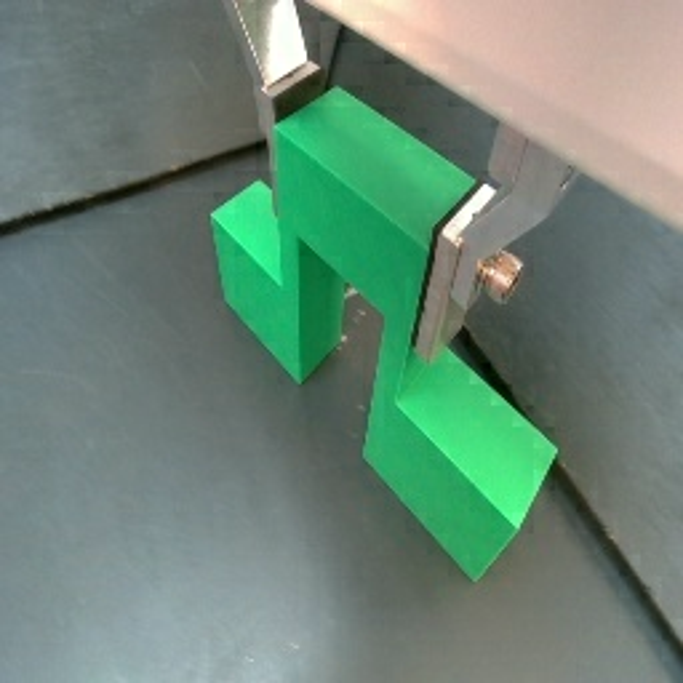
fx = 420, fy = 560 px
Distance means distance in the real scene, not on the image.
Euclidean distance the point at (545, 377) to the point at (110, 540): 7.7 inches
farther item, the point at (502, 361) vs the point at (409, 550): the point at (502, 361)
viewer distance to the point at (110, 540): 6.6 inches
